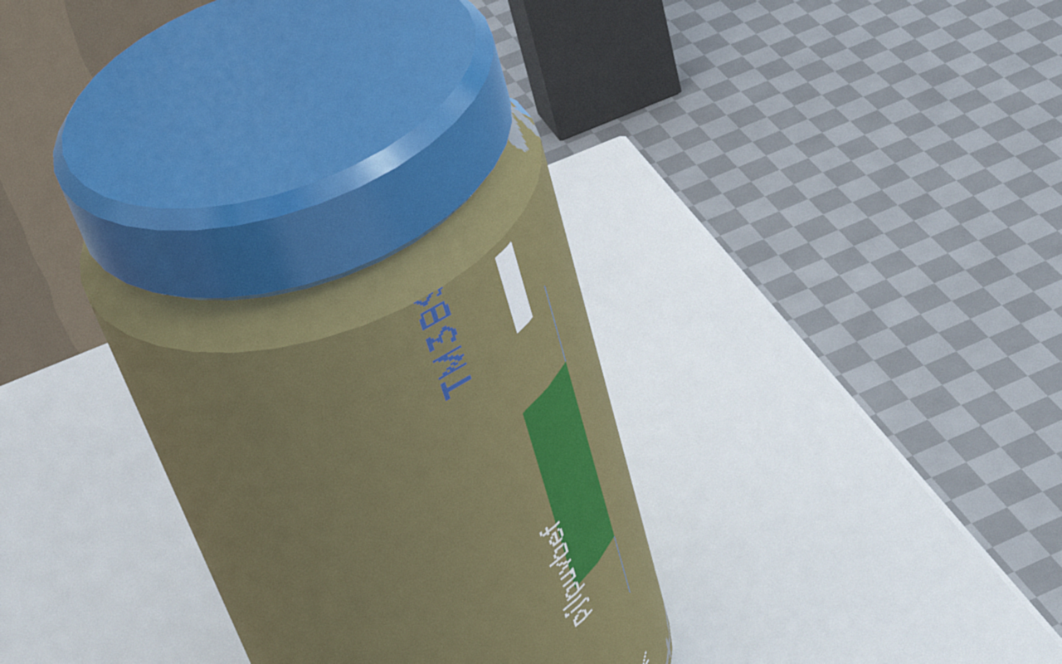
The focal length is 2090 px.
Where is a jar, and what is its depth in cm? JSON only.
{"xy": [360, 337], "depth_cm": 27.3}
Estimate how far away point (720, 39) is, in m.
2.33
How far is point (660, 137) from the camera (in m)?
2.20
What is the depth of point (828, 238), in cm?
199.4
